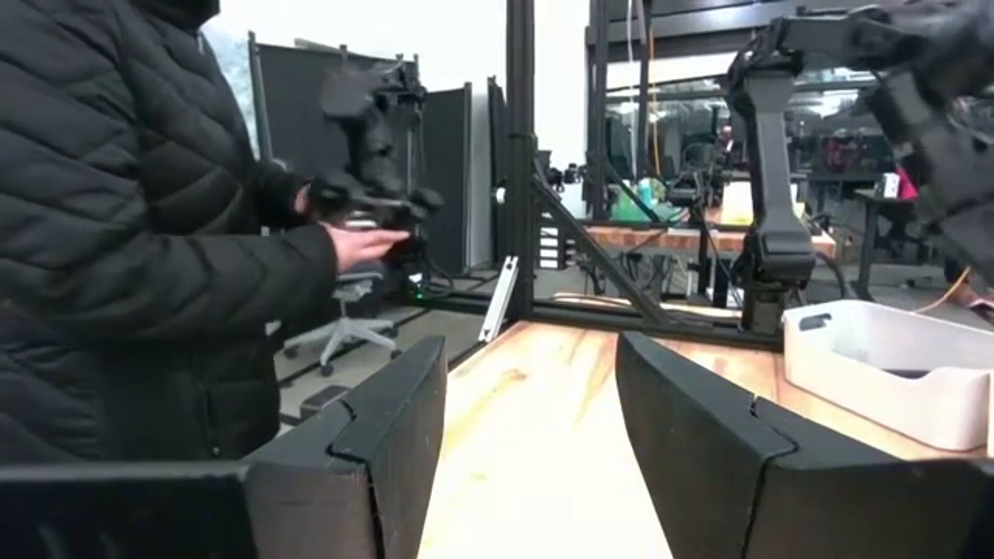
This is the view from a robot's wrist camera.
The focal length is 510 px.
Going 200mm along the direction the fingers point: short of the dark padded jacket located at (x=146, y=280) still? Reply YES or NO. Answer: YES
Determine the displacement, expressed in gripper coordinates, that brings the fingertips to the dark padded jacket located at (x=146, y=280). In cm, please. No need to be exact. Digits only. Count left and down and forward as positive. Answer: [31, 10, 30]
